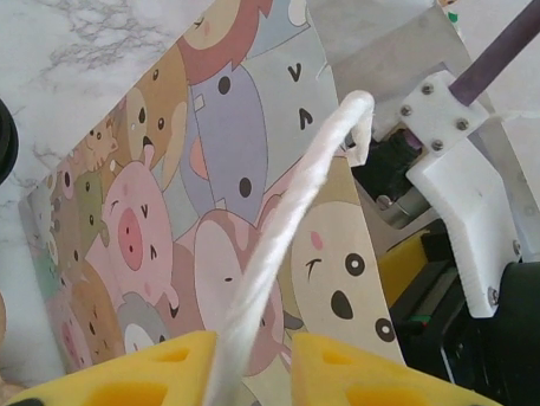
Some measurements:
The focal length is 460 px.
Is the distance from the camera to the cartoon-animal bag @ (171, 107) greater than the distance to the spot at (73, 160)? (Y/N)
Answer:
N
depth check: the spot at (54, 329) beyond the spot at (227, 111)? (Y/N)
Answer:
Y
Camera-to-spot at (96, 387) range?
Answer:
6.8 centimeters
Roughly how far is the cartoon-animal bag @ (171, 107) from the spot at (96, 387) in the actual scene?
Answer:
12.8 centimeters
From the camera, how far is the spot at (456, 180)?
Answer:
15.3 centimeters
